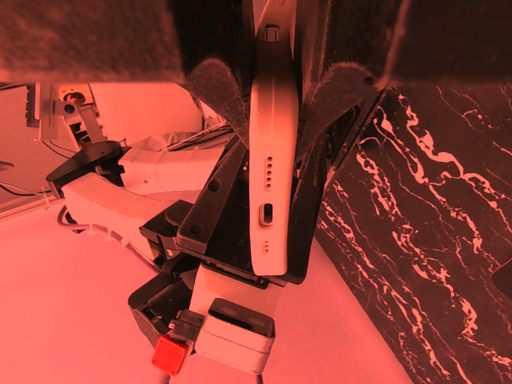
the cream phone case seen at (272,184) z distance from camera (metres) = 0.10
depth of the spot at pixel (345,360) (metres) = 0.66
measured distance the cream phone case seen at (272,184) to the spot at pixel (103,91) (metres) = 2.90
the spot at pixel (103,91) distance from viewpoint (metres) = 2.66
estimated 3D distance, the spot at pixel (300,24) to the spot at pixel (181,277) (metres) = 0.26
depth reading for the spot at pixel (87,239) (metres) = 0.72
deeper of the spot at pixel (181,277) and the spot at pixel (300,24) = spot at pixel (181,277)
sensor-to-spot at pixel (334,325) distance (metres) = 0.69
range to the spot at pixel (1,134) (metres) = 2.69
